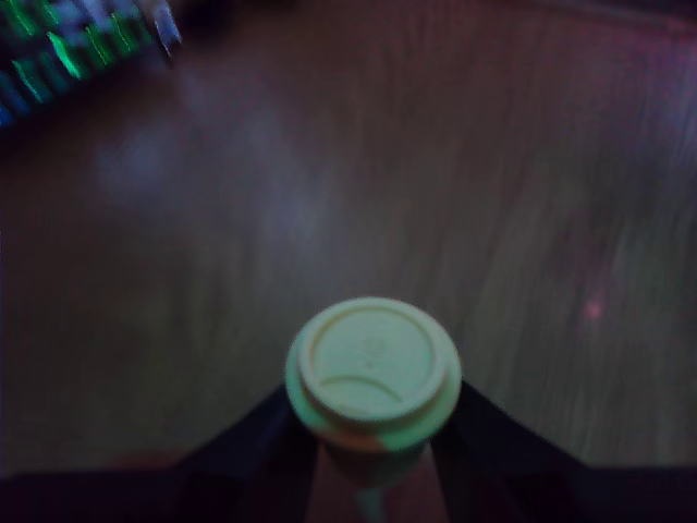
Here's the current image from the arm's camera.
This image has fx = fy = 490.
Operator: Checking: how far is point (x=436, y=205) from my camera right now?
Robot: 21.4 centimetres.
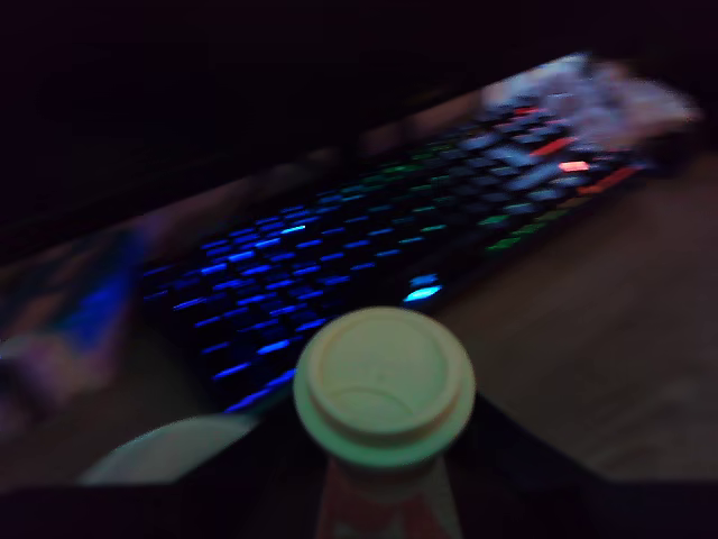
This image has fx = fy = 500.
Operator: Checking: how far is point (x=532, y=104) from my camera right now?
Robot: 44.2 centimetres.
